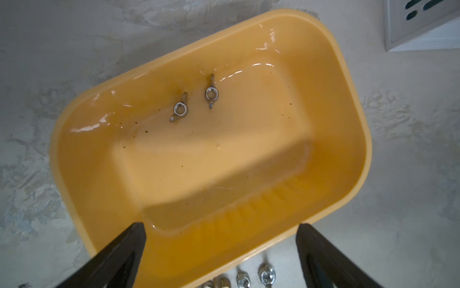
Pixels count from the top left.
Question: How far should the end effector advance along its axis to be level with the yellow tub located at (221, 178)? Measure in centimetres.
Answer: 8.5 centimeters or so.

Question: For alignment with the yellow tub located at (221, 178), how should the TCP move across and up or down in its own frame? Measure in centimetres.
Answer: It's 0.3 centimeters left and 3.3 centimeters down.

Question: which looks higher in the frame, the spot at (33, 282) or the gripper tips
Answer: The gripper tips are higher in the frame.

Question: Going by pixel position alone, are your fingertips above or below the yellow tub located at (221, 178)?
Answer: In the image, the fingertips are below the yellow tub located at (221, 178).

